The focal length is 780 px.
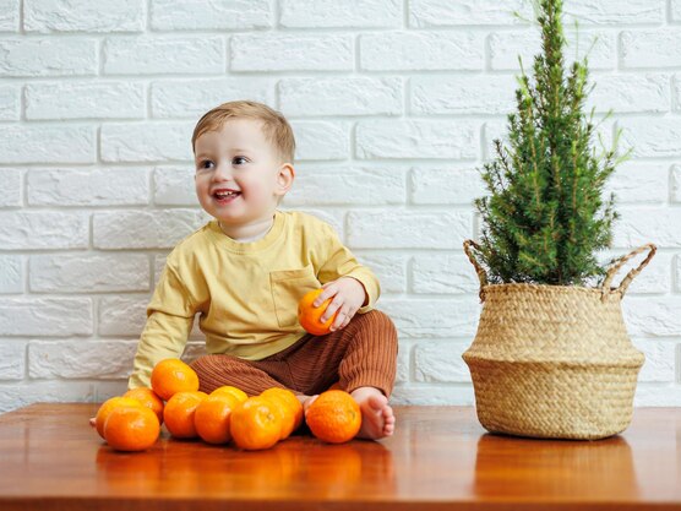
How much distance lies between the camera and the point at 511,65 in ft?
6.21

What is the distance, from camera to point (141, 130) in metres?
1.97

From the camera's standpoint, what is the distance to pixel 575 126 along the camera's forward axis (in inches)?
55.9

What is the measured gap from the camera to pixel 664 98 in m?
1.86

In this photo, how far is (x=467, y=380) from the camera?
1.91 metres

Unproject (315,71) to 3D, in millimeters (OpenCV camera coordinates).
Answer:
(-62, -458, 1938)

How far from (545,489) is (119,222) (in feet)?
4.31

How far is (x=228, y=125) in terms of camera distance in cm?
175

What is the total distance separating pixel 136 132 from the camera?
6.46ft

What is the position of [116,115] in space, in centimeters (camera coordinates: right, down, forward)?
(-57, -35, 198)

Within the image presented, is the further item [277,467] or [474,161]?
[474,161]

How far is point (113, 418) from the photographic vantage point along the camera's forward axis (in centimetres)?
131

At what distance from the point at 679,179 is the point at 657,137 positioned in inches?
4.5

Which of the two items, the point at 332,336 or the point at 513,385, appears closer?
the point at 513,385

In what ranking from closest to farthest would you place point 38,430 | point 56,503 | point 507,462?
point 56,503, point 507,462, point 38,430

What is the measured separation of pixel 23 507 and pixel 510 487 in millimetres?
643

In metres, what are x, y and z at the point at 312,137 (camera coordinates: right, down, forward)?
(-0.07, -0.29, 1.93)

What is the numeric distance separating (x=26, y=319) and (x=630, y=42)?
1.65 metres

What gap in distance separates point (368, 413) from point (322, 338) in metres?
0.39

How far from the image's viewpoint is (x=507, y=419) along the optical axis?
1405mm

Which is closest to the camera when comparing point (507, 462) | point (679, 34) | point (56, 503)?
point (56, 503)

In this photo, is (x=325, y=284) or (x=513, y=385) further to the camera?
(x=325, y=284)

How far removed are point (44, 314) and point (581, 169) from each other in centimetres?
135
